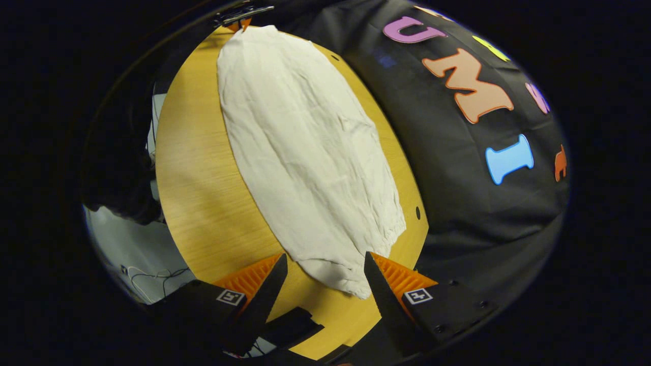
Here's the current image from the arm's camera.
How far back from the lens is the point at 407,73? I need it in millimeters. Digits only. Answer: 497
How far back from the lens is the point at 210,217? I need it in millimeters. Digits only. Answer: 124
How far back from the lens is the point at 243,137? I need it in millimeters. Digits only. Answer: 170
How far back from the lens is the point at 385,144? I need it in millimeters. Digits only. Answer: 504
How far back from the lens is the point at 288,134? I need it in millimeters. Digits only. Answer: 210
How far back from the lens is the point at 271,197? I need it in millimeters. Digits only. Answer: 176
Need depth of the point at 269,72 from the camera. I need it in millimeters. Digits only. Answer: 213
